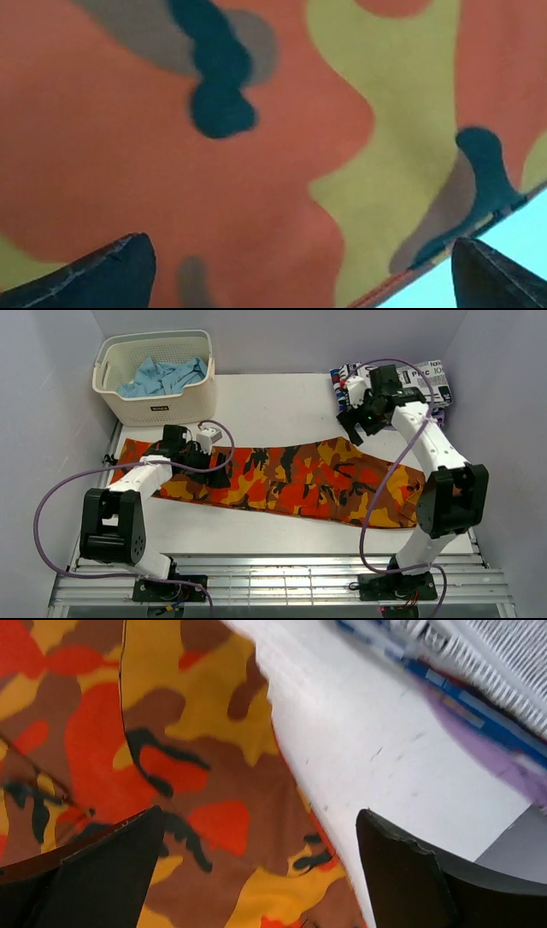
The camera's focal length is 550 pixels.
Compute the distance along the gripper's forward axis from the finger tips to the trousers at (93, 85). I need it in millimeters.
43 millimetres
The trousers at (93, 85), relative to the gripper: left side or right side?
left
